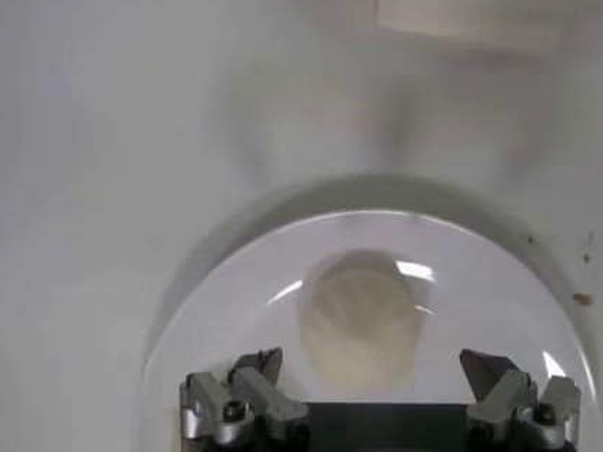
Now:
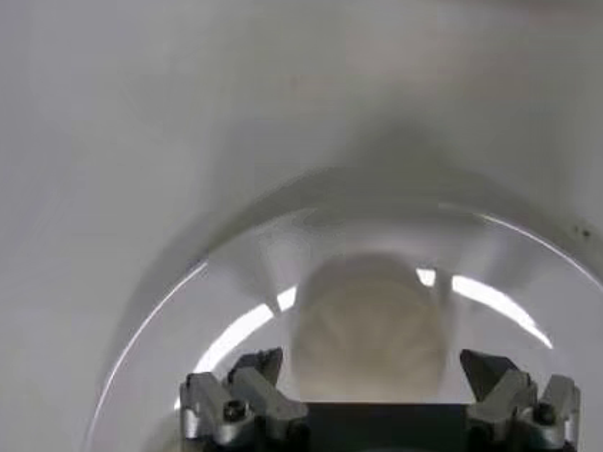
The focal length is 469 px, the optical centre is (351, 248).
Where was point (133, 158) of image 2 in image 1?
[176, 170]
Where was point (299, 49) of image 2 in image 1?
[310, 89]
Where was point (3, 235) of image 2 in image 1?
[71, 229]
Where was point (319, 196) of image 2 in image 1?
[322, 205]
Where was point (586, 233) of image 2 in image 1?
[530, 240]
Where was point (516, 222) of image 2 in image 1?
[476, 229]
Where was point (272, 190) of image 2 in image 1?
[285, 199]
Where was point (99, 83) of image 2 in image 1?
[151, 111]
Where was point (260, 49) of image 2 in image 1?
[279, 88]
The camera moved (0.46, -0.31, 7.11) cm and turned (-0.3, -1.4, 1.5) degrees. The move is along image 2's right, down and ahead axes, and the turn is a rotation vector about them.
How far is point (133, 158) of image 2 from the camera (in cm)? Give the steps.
In image 1: (176, 170)
Lens distortion: small
Without the rotation = (176, 170) rotated by (0.3, 1.4, -1.5) degrees = (187, 173)
Disparity in x = 187 − 133 = 54 px
Pixels from centre = 187 − 351 = -164 px
Depth = (focal length × move right − pixels from centre × move ahead) ÷ disparity = (469 × 0.46 − (-164) × 7.11) ÷ 54 = (215.74 − (-1166.04)) ÷ 54 = 1381.78 ÷ 54 = 25.6 cm
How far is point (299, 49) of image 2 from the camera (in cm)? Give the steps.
In image 1: (310, 89)
Lens distortion: small
Without the rotation = (310, 89) rotated by (0.3, 1.4, -1.5) degrees = (317, 88)
Disparity in y = 88 − 49 = 39 px
Pixels from centre = 88 − 248 = -160 px
Depth = (focal length × move down − pixels from centre × move ahead) ÷ disparity = (469 × (-0.31) − (-160) × 7.11) ÷ 39 = (-145.39 − (-1137.6)) ÷ 39 = 992.21 ÷ 39 = 25.4 cm
